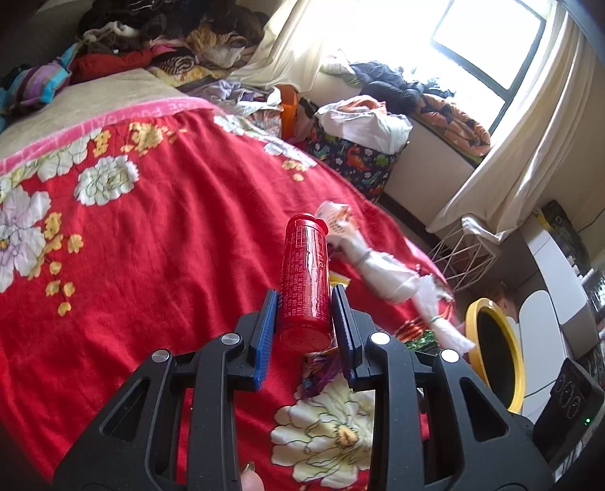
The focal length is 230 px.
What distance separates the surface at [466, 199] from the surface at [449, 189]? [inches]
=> 7.5 inches
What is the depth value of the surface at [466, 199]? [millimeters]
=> 1083 millimeters
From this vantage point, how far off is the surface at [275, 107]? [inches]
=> 48.0 inches
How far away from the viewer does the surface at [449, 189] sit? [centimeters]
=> 125.3 centimeters
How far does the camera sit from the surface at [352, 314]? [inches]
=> 3.7 inches
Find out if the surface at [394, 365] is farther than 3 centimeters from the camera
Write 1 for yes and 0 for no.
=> 1
